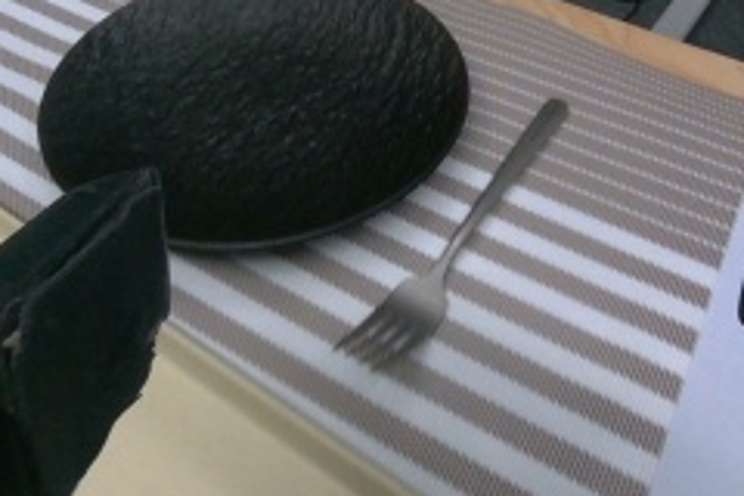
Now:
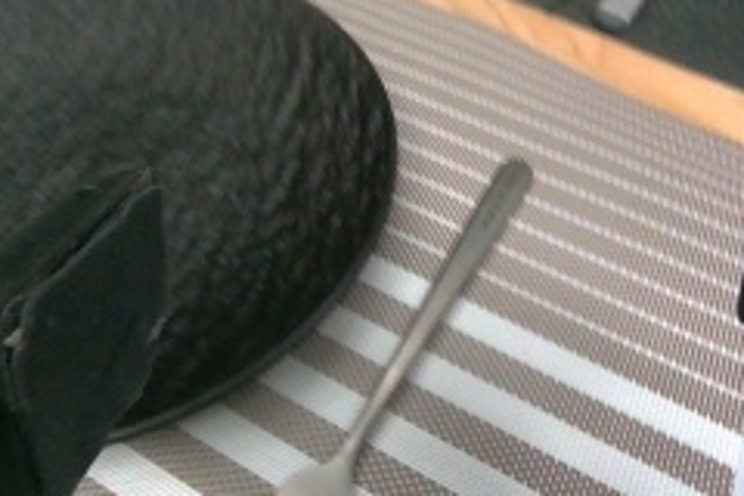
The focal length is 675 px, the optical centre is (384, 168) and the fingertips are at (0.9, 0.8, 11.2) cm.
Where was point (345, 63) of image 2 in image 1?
[429, 32]
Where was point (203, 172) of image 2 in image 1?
[331, 104]
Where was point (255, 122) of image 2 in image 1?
[366, 72]
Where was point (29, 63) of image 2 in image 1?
[205, 36]
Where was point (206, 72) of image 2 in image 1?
[328, 41]
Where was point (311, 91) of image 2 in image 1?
[406, 51]
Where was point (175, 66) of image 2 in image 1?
[306, 38]
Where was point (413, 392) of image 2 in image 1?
[482, 238]
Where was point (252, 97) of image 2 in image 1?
[363, 56]
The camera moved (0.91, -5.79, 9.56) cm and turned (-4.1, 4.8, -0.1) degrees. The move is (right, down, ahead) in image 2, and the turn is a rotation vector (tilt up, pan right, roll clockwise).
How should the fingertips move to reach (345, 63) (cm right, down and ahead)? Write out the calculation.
Match in image 1: (429, 32)
Lens distortion: small
With the camera's turn undone = (429, 32) rotated by (4.1, -4.8, 0.1) degrees = (373, -19)
Disparity in y = -19 - 63 = -82 px
Pixels from centre = -19 - 168 = -187 px
Depth = (focal length · move down - pixels from centre · move ahead) / disparity = (675 · (-5.79) - (-187) · 9.56) / (-82) = (-3908.25 - (-1787.72)) / (-82) = -2120.53 / (-82) = 25.9 cm
Right of the camera = (x - centre x) · depth / focal length = (345 - 384) · 25.9 / 675 = -1.5 cm
Down from the camera = (y - centre y) · depth / focal length = (63 - 168) · 25.9 / 675 = -4.0 cm
From the fingertips = (right, down, depth) - fingertips = (-1.5, -4.0, 25.9) - (0.9, 0.8, 11.2) = (-2.4, -4.8, 14.7) cm
Between the fingers? no
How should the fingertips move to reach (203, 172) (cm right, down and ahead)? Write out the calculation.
Match in image 1: (331, 104)
Lens distortion: small
With the camera's turn undone = (331, 104) rotated by (4.1, -4.8, 0.1) degrees = (273, 54)
Disparity in y = 54 - 172 = -118 px
Pixels from centre = 54 - 168 = -114 px
Depth = (focal length · move down - pixels from centre · move ahead) / disparity = (675 · (-5.79) - (-114) · 9.56) / (-118) = (-3908.25 - (-1089.84)) / (-118) = -2818.41 / (-118) = 23.9 cm
Right of the camera = (x - centre x) · depth / focal length = (203 - 384) · 23.9 / 675 = -6.4 cm
Down from the camera = (y - centre y) · depth / focal length = (172 - 168) · 23.9 / 675 = 0.1 cm
From the fingertips = (right, down, depth) - fingertips = (-6.4, 0.1, 23.9) - (0.9, 0.8, 11.2) = (-7.3, -0.7, 12.7) cm
Between the fingers? no
